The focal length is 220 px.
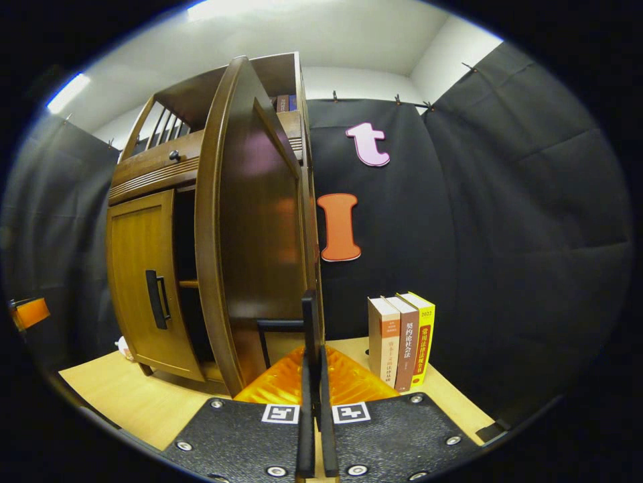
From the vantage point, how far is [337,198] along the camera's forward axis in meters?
0.897

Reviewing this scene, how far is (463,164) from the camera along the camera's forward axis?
2.562 ft

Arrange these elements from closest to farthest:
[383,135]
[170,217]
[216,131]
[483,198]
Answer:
[216,131] → [170,217] → [483,198] → [383,135]

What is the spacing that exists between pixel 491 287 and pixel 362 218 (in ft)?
2.185

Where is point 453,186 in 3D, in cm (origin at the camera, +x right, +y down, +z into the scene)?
(63.8, -30.0, 86.0)

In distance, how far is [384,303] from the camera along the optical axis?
1.599ft

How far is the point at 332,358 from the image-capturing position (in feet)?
0.356

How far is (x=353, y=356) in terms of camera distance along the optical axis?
66.5 centimetres

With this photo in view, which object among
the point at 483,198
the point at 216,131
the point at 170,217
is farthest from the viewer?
the point at 483,198

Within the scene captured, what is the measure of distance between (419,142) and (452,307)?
36.99 inches

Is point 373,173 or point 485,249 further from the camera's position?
point 373,173

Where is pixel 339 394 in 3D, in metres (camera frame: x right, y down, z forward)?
(0.009, 0.075, 0.070)

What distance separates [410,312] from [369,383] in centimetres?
35.5

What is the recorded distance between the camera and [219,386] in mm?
439

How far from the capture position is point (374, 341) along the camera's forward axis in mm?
478

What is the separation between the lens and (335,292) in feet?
2.881

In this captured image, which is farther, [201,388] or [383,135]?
[383,135]

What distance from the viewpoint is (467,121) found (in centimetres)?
68.9

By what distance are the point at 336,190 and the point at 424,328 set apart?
709mm

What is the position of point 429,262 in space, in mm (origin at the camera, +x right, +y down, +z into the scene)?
(480, 104, 867)

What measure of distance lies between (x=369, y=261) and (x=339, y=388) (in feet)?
2.732

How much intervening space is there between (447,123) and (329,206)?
0.839m

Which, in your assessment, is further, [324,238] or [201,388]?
[324,238]
